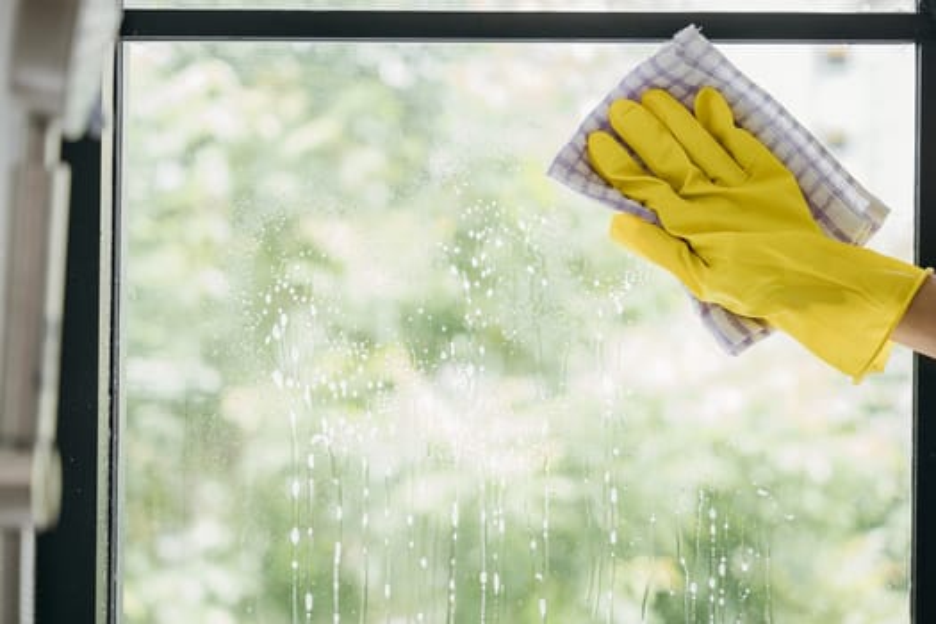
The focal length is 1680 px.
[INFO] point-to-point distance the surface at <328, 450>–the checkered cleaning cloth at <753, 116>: 0.46 m
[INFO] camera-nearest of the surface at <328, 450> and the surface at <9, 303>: the surface at <9, 303>
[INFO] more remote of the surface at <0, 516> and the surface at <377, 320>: the surface at <377, 320>
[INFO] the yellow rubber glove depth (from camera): 1.36 m
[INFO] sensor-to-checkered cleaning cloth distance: 1.39 m
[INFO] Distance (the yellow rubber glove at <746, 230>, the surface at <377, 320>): 0.33 m
